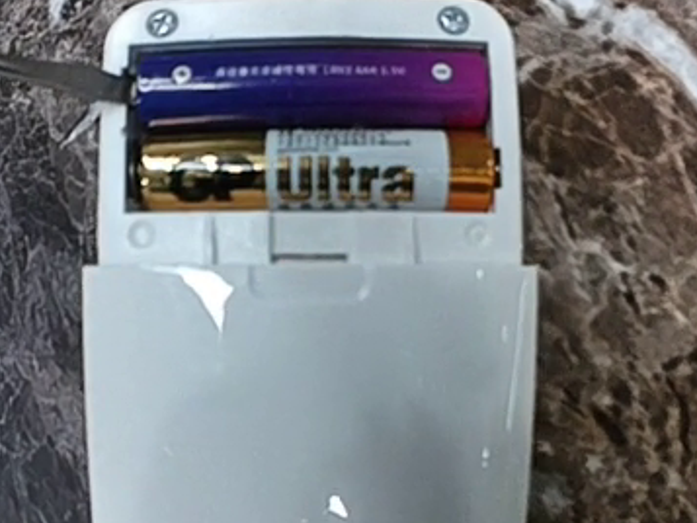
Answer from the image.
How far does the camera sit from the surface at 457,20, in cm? around 8 cm
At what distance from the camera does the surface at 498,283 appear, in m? around 0.08 m
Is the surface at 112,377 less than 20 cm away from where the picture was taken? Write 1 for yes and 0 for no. 1
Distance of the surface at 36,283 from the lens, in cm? around 15 cm
